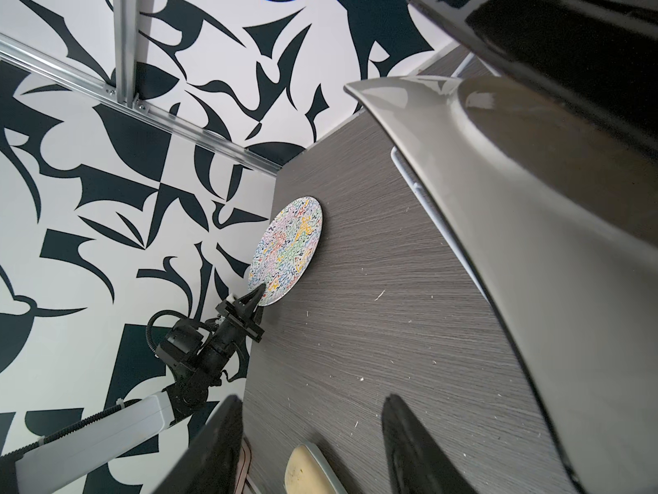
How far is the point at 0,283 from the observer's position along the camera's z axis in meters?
0.48

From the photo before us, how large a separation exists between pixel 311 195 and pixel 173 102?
1.274 feet

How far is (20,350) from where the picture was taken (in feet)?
1.61

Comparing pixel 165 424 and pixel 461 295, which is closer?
pixel 461 295

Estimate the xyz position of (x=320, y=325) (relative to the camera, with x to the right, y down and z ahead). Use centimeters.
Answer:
(-1.8, 13.5, 50.5)

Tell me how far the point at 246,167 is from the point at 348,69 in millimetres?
435

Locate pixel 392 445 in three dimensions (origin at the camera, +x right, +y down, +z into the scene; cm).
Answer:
(1.9, 5.6, 8.3)

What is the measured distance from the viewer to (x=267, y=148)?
30.68 inches

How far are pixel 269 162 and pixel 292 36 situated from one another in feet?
1.33

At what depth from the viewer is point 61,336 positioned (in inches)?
20.89

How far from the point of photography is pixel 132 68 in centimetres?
52.1

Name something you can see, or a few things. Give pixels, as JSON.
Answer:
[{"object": "grey-brown plate", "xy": [535, 213]}]

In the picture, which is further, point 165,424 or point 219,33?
point 219,33

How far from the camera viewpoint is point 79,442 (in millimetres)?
360

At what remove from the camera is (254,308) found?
569mm

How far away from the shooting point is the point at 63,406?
0.52m

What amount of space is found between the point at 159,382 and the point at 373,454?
0.54 metres

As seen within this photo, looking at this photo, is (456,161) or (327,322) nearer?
(456,161)
